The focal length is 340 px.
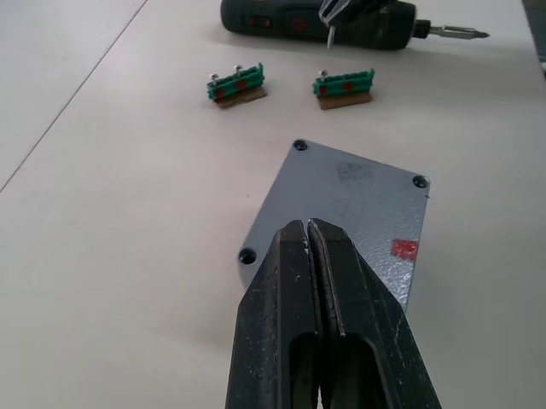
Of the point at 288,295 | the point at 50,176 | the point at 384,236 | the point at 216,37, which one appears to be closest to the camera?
the point at 288,295

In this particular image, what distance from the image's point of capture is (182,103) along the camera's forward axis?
10.79 inches

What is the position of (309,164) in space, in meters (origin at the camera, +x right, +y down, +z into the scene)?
(0.017, -0.019, 0.162)

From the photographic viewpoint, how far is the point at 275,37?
309 mm

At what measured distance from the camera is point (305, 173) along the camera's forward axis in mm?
159

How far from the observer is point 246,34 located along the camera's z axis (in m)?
0.312

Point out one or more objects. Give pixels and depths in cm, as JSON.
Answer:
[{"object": "lid", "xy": [345, 209], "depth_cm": 14.9}]

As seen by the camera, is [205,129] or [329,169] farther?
[205,129]

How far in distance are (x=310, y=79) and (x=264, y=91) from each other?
43 millimetres

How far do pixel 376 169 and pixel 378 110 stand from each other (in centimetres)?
13.0

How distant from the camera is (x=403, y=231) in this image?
144 mm

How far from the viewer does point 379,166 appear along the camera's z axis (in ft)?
0.529

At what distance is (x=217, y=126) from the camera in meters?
0.260

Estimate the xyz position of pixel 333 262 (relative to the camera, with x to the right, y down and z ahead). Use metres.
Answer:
(0.013, 0.012, 0.070)

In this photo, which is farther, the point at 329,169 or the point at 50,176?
the point at 50,176

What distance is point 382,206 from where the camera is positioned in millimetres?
150

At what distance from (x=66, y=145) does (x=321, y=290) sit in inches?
10.17

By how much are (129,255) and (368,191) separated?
145 millimetres
